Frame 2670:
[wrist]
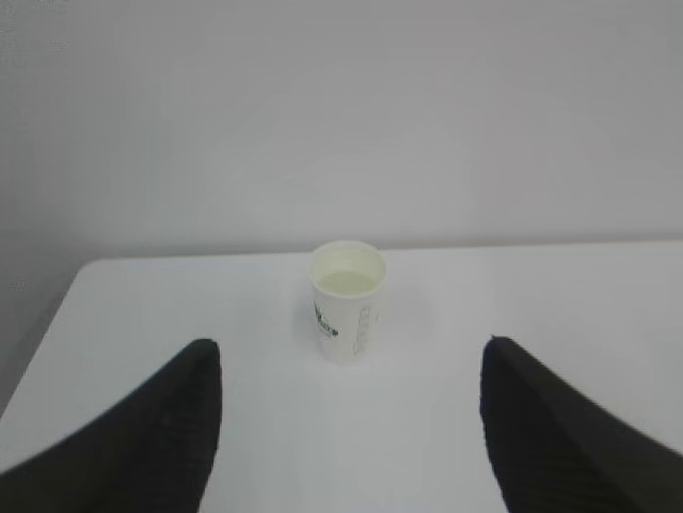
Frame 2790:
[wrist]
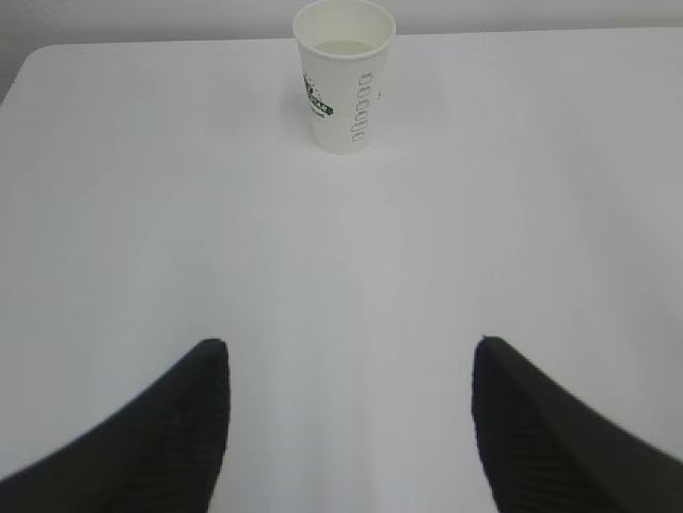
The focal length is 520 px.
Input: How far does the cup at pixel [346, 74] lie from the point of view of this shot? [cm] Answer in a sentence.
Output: From the look of it, the cup at pixel [346, 74] is 42 cm from the camera.
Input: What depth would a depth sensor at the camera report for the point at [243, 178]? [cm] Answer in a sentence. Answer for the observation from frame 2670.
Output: From the look of it, the point at [243, 178] is 68 cm from the camera.
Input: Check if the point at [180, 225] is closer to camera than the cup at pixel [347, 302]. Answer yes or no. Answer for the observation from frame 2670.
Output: no
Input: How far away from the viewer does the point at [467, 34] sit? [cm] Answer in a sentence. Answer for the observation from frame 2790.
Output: The distance between the camera and the point at [467, 34] comes out to 63 cm.
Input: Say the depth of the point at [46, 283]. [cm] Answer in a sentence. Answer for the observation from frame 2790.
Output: The depth of the point at [46, 283] is 41 cm.
